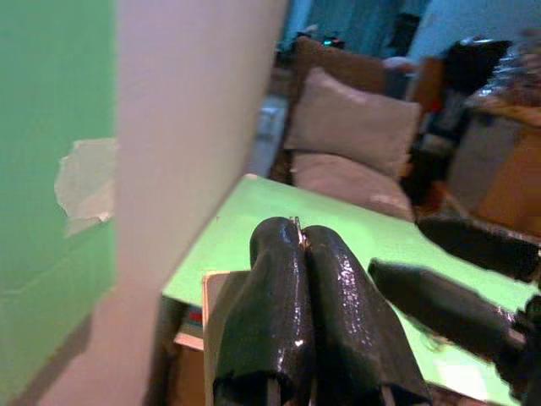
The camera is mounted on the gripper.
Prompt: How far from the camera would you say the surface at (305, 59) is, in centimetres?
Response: 108

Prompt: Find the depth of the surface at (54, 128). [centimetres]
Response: 13

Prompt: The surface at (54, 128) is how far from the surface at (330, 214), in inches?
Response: 28

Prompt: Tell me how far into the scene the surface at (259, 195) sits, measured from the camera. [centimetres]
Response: 79

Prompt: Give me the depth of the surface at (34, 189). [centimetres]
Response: 13

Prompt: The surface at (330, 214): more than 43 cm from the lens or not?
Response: Yep.

